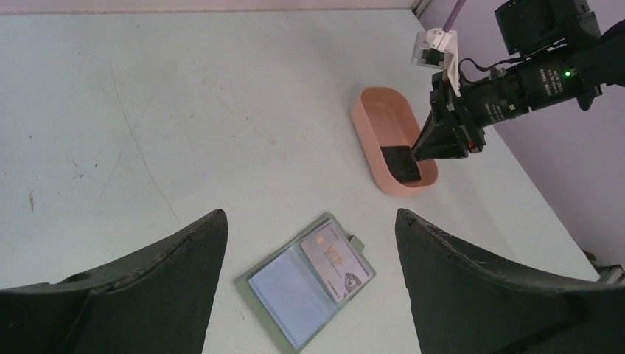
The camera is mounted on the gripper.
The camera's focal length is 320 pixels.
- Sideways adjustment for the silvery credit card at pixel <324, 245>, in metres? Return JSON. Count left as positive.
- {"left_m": -0.016}
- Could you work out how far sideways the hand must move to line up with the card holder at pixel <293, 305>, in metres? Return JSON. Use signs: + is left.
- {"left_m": 0.022}
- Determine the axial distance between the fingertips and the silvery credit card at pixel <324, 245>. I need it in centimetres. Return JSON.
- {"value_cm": 11.4}
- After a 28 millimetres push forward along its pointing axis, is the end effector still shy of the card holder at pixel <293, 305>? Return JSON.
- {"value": true}
